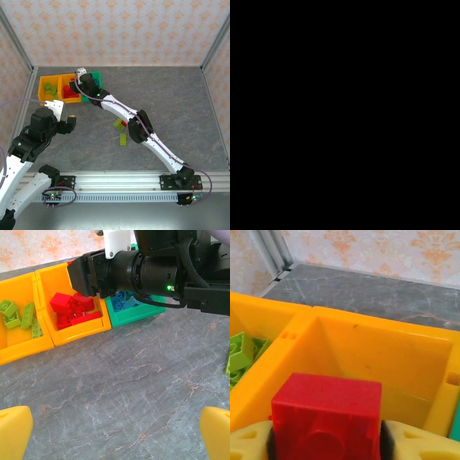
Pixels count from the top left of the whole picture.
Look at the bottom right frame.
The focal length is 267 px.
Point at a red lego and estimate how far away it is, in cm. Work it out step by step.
Pixel: (327, 438)
Edges: (273, 435), (379, 438)
Size in the image = √((379 − 273)² + (438 − 435)²) = 106 px
True size ≈ 3.2 cm
Distance from the camera = focal length × true size / size in the image = 267 × 3.2 / 106 = 8.1 cm
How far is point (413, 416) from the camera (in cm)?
20.6
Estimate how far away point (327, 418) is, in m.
0.073
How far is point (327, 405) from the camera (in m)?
0.074
